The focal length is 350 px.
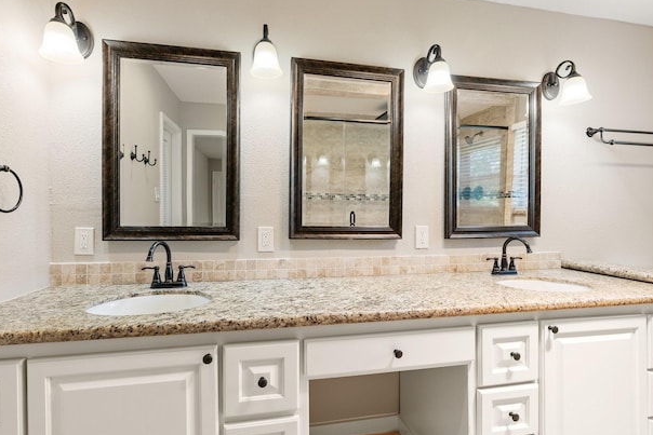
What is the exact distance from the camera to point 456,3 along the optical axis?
189cm

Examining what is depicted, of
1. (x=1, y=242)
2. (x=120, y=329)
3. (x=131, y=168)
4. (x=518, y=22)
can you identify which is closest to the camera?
(x=120, y=329)

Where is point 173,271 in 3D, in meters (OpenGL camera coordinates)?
(-0.68, -0.24, -1.54)

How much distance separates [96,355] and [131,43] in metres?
1.29

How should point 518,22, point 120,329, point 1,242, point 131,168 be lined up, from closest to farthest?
point 120,329
point 1,242
point 131,168
point 518,22

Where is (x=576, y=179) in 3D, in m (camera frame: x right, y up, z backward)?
(1.46, 0.22, -2.05)

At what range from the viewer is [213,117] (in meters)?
1.61

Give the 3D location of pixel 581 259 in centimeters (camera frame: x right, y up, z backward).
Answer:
(149, -25, -206)

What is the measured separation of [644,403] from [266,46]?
211 cm

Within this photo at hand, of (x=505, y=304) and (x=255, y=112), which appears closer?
(x=505, y=304)

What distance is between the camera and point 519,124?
6.46 ft

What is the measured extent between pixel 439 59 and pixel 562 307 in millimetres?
1190

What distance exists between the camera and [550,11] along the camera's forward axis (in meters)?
2.02

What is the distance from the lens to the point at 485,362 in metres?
1.23

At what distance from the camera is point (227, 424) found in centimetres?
104

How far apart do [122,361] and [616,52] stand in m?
2.95

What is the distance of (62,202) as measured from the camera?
4.88ft

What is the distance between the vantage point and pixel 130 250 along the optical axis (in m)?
1.55

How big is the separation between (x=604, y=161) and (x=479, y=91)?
3.00ft

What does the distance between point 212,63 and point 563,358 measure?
6.20 feet

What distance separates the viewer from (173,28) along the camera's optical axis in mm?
1577

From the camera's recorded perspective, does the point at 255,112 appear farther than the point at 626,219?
No

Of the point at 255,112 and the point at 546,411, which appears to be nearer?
the point at 546,411
